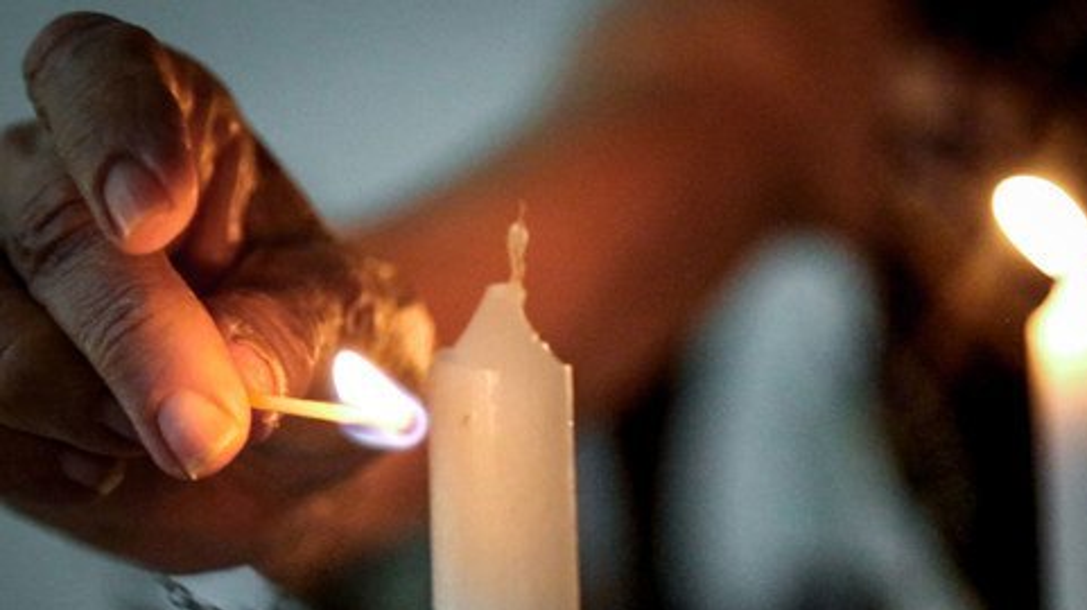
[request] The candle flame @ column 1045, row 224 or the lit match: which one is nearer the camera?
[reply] the lit match
